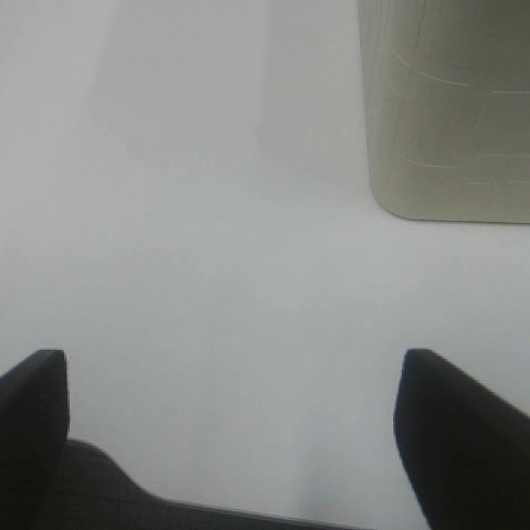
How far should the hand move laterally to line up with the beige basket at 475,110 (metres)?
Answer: Looks like 0.135 m right.
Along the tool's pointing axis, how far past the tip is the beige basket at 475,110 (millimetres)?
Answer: Around 201 mm to go.
